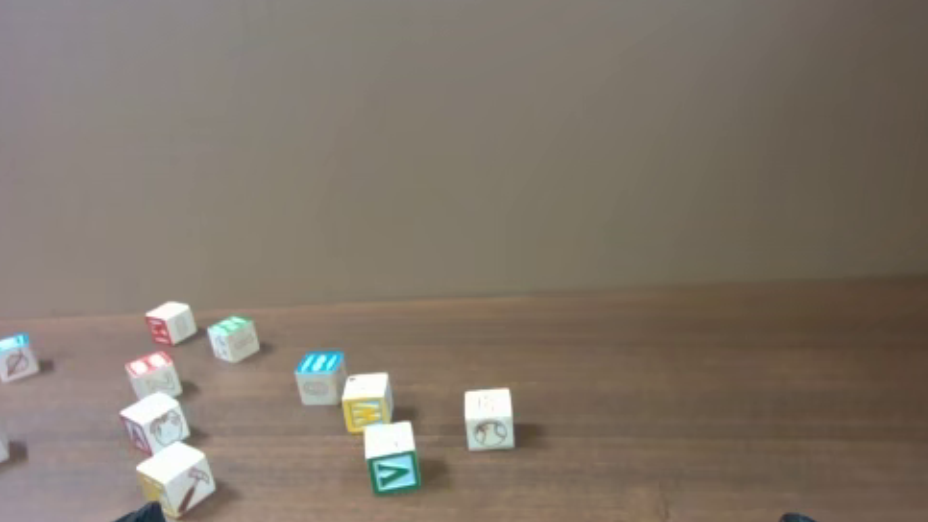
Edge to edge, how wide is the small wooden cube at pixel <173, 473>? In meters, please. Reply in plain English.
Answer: Around 0.04 m across.
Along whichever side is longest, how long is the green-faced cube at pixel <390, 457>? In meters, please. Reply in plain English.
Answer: That's around 0.04 m.
